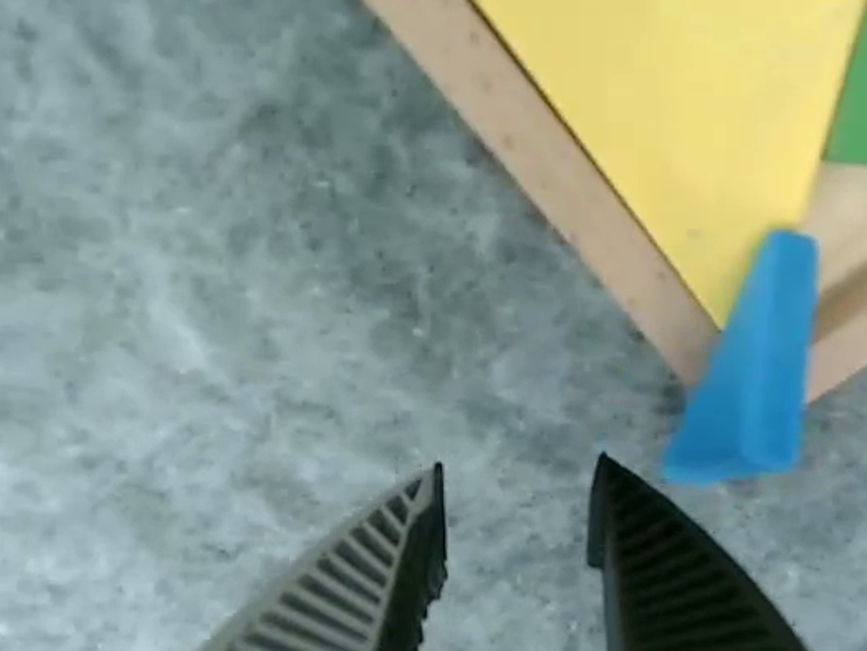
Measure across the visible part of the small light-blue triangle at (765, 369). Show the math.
Actual size: about 1.4 cm
Endpoints: (714, 347), (805, 387)
Size in pixels = sqrt((805 - 714)^2 + (387 - 347)^2) = 99 px
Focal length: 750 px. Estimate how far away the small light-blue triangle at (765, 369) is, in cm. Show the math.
Depth = focal length * actual size / size in pixels = 750 * 1.4 / 99 = 10.6 cm
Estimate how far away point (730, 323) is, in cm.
10.8
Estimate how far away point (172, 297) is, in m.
0.120
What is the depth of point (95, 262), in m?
0.117
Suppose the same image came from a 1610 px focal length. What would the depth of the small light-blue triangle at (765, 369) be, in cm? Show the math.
Depth = focal length * actual size / size in pixels = 1610 * 1.4 / 99 = 22.8 cm
